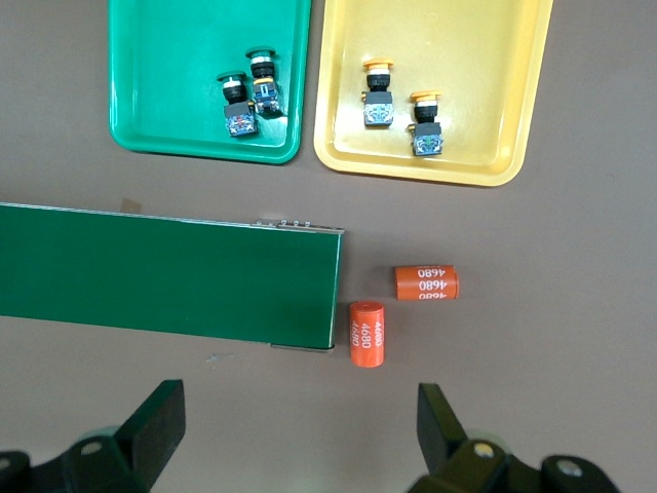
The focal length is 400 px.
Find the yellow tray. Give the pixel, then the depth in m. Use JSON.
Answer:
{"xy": [482, 62], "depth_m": 0.501}

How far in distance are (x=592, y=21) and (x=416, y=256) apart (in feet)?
1.186

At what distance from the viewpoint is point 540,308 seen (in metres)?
0.556

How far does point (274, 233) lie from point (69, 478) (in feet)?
1.309

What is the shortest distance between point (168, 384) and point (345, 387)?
1.598 feet

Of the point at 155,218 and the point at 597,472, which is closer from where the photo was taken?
the point at 597,472

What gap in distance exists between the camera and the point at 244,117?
0.505 metres

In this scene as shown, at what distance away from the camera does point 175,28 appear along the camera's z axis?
1.690 ft

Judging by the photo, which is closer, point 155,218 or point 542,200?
point 155,218

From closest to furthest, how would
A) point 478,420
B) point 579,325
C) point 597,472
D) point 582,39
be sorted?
1. point 597,472
2. point 582,39
3. point 579,325
4. point 478,420

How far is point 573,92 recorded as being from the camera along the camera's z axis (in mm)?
501

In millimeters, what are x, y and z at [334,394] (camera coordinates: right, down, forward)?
(4, 222, 600)

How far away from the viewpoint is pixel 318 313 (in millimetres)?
507

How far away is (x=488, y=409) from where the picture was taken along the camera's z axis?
0.589 meters

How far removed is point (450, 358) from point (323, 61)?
44.3 cm

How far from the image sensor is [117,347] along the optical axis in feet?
1.984

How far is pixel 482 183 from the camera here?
1.664ft

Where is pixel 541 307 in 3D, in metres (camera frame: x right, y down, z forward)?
(0.296, 0.083, 0.556)
